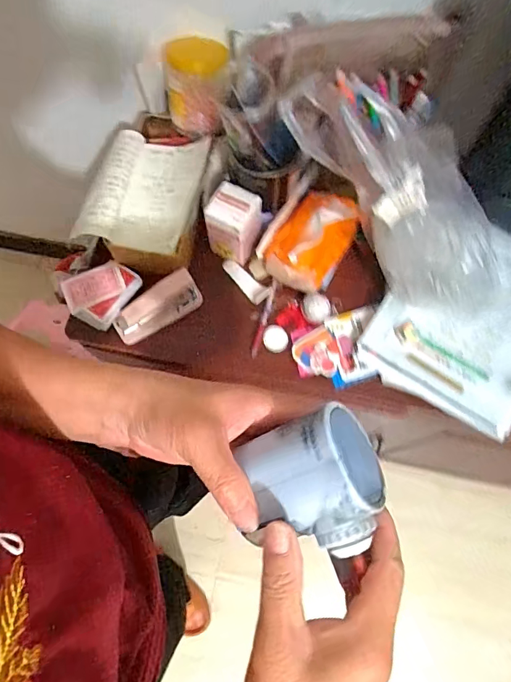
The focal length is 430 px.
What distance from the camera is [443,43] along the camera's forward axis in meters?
0.505

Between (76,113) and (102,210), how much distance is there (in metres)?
0.319

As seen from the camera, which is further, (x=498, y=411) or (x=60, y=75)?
(x=60, y=75)

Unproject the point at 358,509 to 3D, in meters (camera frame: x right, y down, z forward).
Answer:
(0.052, 0.085, 0.218)

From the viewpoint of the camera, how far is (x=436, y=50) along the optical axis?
1.674ft

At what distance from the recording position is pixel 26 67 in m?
0.719

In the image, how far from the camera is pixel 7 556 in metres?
0.178

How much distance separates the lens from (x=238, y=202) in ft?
1.932

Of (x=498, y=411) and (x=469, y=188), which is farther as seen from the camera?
(x=469, y=188)

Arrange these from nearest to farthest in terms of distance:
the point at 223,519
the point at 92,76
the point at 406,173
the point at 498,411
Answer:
the point at 406,173 → the point at 498,411 → the point at 92,76 → the point at 223,519

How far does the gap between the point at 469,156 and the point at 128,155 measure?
0.507 meters

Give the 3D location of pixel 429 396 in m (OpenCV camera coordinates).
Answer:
(0.237, 0.076, 0.588)

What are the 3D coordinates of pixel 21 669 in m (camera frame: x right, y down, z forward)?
(-0.092, 0.129, 0.170)

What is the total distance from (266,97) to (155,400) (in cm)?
40.7

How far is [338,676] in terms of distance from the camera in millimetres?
194

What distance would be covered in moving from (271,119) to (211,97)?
0.120 m

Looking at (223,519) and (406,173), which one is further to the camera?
(223,519)

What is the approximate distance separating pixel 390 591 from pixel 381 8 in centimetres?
64.0

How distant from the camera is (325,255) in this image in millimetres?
583

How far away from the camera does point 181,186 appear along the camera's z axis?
640 mm

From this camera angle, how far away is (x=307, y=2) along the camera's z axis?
52.8 cm

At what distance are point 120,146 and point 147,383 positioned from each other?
0.524 metres

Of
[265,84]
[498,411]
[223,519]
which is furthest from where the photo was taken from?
[223,519]
